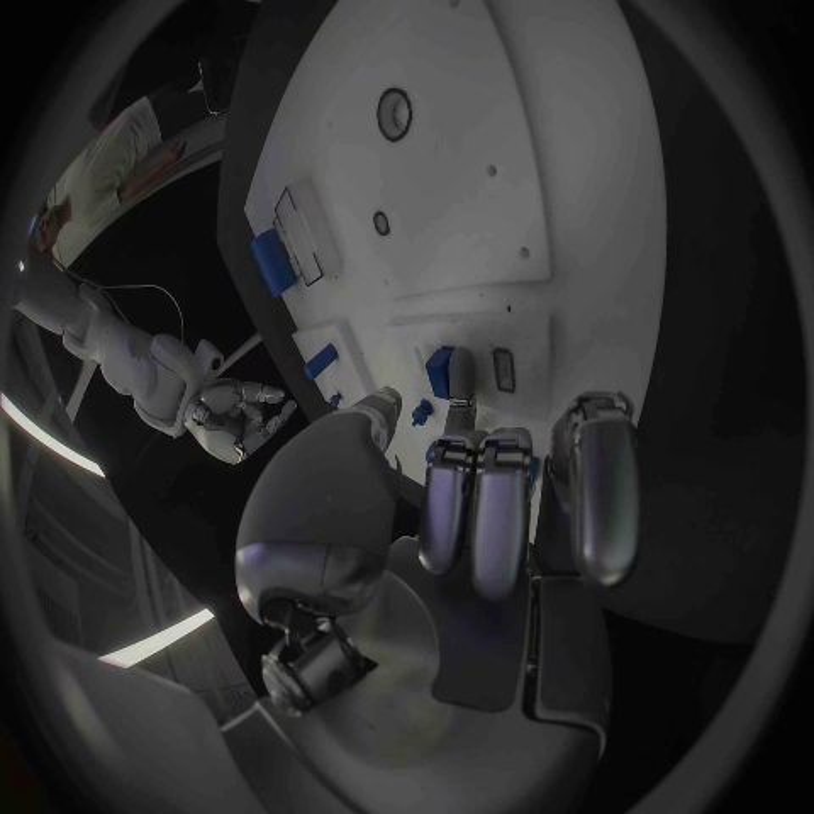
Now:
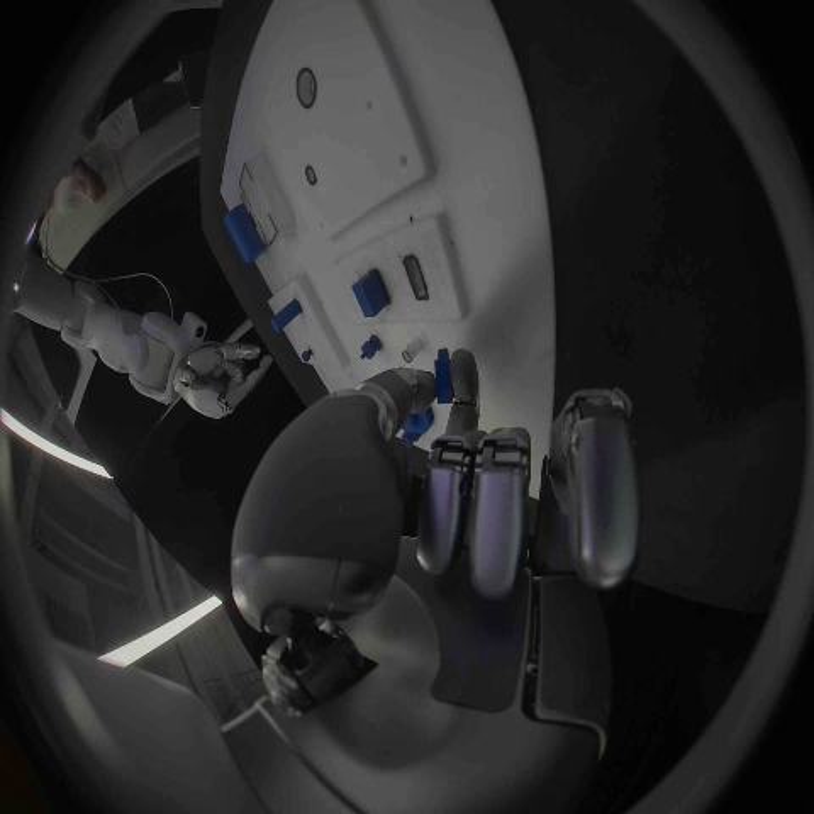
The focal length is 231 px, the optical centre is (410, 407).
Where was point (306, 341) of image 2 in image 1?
[336, 386]
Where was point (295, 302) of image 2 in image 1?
[331, 348]
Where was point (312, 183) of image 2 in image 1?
[382, 233]
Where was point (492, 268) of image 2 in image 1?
[586, 380]
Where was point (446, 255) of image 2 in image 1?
[547, 361]
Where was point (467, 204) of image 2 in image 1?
[577, 316]
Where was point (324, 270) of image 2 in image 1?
[375, 325]
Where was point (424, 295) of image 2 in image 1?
[510, 389]
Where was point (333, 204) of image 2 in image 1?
[409, 264]
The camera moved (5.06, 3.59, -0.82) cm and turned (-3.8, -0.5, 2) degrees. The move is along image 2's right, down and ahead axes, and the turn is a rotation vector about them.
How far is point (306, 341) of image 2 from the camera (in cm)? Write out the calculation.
Same point in image 1: (336, 386)
Lens distortion: too large to triangulate
Depth ~ 29.7 cm
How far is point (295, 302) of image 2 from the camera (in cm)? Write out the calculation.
Same point in image 1: (331, 348)
Lens distortion: too large to triangulate
Depth ~ 23.8 cm
